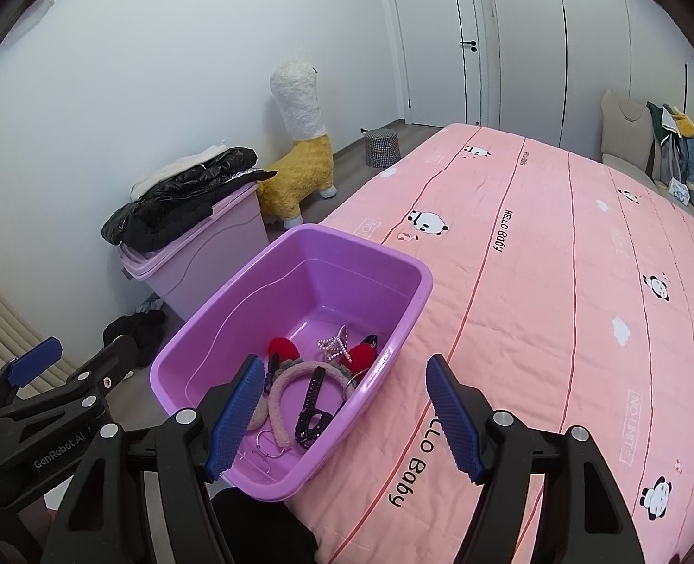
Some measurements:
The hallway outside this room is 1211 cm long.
[request] Give me the depth of the surface at column 501, row 149. Give it in inches.
[reply] 40.9 in, roughly.
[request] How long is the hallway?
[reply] 1211 cm
[request] Please give distance of the surface at column 558, row 451 from the beige fuzzy headband near column 281, row 385. Give it in inches.
[reply] Just about 17.5 in.
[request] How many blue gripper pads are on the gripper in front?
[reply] There are two blue pads on the front gripper.
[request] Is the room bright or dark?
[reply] Bright and evenly lit
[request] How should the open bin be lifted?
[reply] By the rim, keeping it level
[request] Which one is closer up, the spot near column 314, row 399 or the pink bed cover near column 552, row 279?
[reply] The spot near column 314, row 399.
